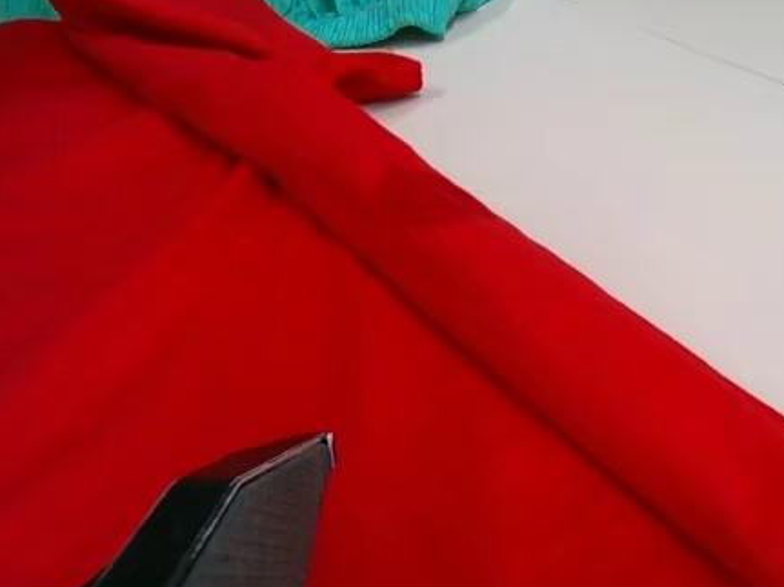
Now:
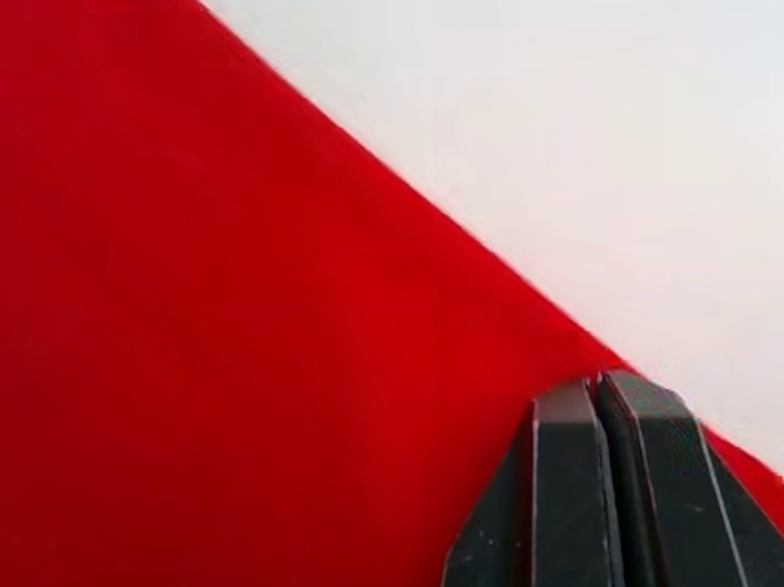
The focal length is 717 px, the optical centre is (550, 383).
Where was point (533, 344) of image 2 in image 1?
[737, 422]
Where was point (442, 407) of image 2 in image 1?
[676, 466]
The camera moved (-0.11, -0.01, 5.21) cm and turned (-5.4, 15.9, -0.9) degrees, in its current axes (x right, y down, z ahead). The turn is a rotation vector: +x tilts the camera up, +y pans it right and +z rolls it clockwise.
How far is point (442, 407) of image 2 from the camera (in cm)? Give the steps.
In image 1: (676, 466)
Lens distortion: small
Corrected for the turn = (676, 466) rotated by (5.4, -15.9, 0.9) degrees = (474, 398)
Parallax in x = 474 - 442 = 32 px
Pixels from centre = 474 - 550 = -76 px
Depth = (focal length · move right - pixels from centre · move ahead) / parallax = (717 · (-0.11) - (-76) · 5.21) / 32 = (-78.87 - (-395.96)) / 32 = 317.09 / 32 = 9.9 cm
